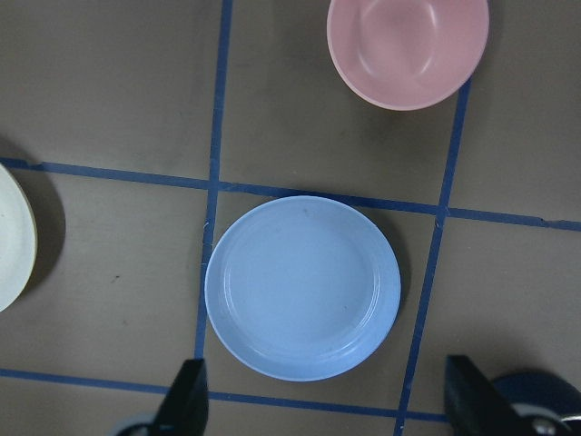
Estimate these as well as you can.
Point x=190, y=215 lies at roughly 44 cm from the camera.
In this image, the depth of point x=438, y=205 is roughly 44 cm.
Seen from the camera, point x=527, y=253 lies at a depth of 45 cm.
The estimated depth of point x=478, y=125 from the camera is 42 cm.
